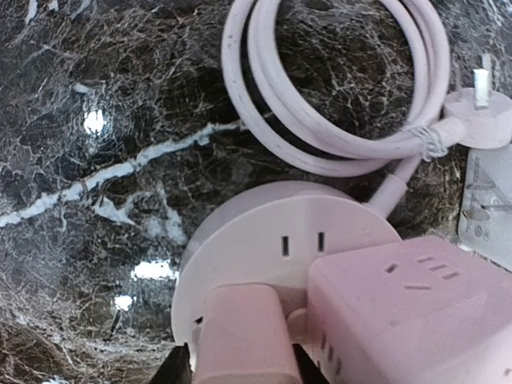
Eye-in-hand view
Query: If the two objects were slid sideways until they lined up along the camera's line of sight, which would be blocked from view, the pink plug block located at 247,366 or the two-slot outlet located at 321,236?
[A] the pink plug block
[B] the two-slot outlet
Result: B
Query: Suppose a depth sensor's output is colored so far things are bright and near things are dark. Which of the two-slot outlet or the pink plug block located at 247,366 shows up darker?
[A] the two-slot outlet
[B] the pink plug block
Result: B
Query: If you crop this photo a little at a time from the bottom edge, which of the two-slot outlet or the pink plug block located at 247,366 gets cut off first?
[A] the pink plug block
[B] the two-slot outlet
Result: A
